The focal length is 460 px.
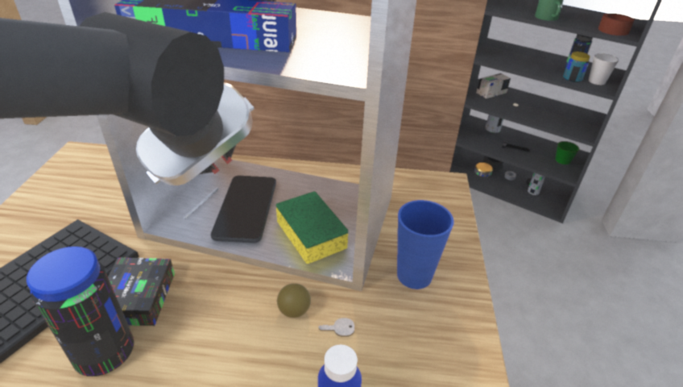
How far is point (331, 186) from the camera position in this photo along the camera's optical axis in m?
0.777

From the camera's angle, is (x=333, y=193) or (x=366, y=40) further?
(x=333, y=193)

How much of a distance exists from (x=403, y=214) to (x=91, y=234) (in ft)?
1.478

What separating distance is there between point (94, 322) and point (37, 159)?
2.298 meters

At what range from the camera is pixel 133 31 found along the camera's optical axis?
25.9 centimetres

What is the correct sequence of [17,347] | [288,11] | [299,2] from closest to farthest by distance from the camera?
[288,11] < [17,347] < [299,2]

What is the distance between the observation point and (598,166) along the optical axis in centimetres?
244.6

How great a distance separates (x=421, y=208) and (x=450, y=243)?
0.400 feet

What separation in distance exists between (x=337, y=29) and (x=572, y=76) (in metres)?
1.519

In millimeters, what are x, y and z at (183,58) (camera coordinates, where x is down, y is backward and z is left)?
(-77, -261, 90)

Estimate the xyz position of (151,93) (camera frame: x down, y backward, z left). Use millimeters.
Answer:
(-54, -248, 103)

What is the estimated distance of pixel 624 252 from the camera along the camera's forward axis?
6.355ft

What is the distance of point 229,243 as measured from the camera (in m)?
0.662

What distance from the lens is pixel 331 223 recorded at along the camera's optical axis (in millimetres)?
649

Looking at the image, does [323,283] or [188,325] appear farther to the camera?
[323,283]

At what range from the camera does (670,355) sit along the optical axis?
1.553 metres

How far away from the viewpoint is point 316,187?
77.4 cm
